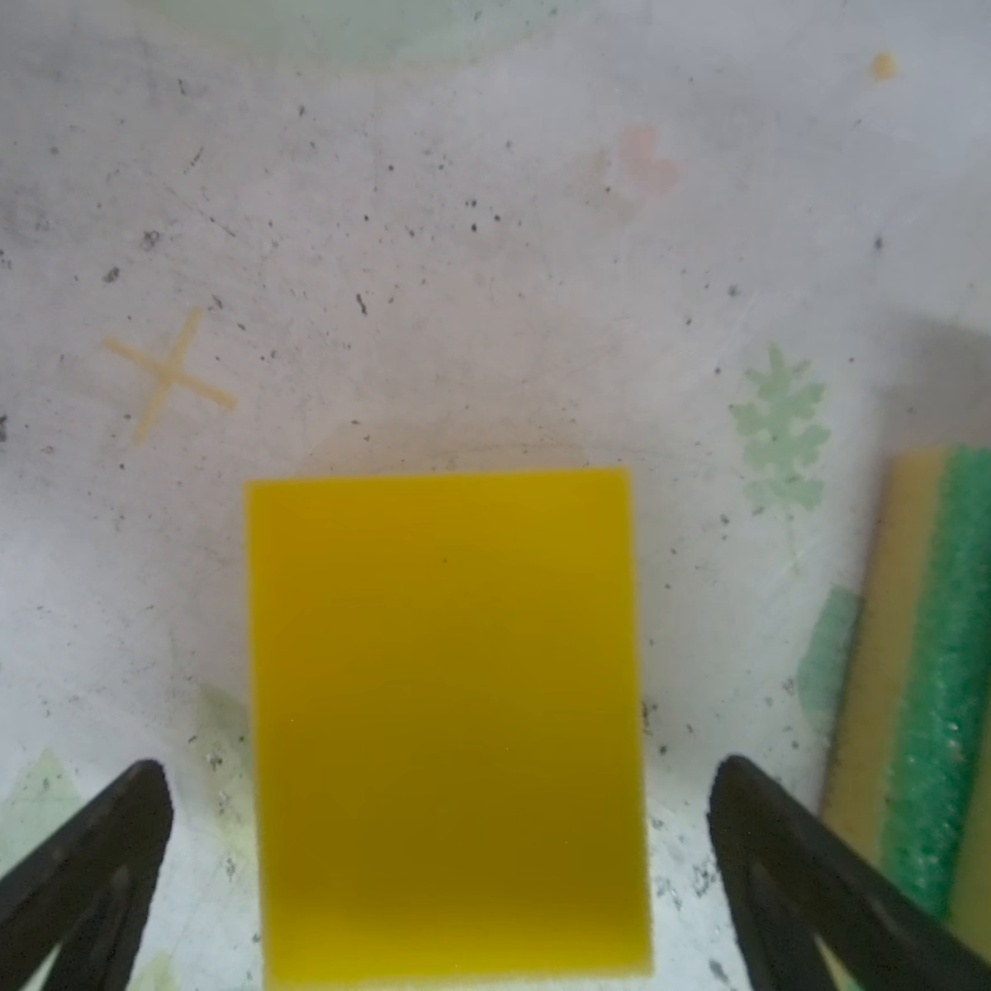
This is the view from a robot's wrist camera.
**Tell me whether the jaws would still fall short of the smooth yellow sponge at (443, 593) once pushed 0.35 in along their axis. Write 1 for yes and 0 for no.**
1

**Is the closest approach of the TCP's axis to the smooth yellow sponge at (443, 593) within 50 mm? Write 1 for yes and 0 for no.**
1

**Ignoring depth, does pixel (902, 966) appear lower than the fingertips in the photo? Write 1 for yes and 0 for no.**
1

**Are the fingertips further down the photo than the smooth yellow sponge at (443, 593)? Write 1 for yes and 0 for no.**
1

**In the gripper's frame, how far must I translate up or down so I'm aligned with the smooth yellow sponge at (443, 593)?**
up by 1.0 in

